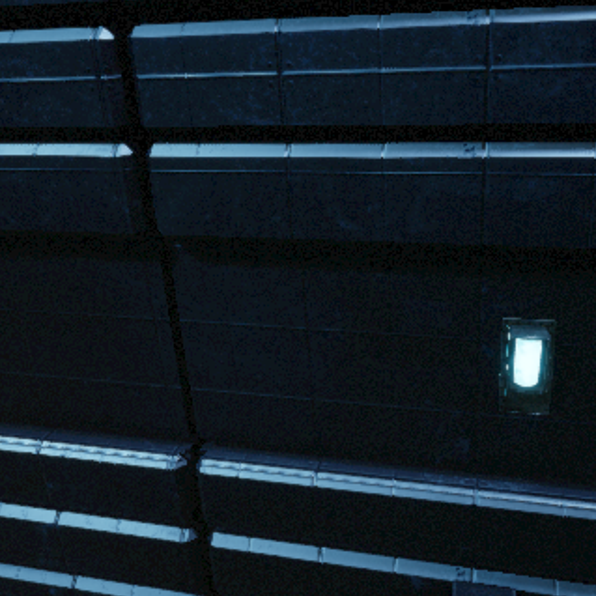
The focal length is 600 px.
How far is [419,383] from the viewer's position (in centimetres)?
538

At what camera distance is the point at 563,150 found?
3.97 m

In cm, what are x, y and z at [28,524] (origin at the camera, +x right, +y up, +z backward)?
(-294, -244, -737)

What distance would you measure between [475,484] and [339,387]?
5.02 ft

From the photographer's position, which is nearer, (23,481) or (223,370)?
(223,370)

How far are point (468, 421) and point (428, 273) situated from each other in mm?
1467

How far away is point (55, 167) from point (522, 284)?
4.01 m

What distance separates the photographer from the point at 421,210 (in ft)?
14.5

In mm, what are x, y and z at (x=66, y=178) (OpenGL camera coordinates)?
(-1946, 1045, -5198)

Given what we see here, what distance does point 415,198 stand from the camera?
4.40 metres

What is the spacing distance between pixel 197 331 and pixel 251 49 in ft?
8.83

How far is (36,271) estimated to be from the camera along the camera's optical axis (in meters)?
6.02

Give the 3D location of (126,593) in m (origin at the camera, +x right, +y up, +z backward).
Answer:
(-1.89, -3.26, -7.48)

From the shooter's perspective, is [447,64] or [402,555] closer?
[447,64]

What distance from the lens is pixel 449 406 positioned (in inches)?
212

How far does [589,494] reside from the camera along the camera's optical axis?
5.37 m

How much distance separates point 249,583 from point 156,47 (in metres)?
5.43

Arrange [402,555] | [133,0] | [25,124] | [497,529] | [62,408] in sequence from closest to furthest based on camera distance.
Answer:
1. [133,0]
2. [25,124]
3. [497,529]
4. [402,555]
5. [62,408]

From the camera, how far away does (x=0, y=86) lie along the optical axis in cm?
498

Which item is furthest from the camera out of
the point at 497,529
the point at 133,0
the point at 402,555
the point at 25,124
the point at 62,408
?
the point at 62,408

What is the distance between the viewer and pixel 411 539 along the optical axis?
233 inches

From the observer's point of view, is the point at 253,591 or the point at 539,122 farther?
the point at 253,591

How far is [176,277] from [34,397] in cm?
236
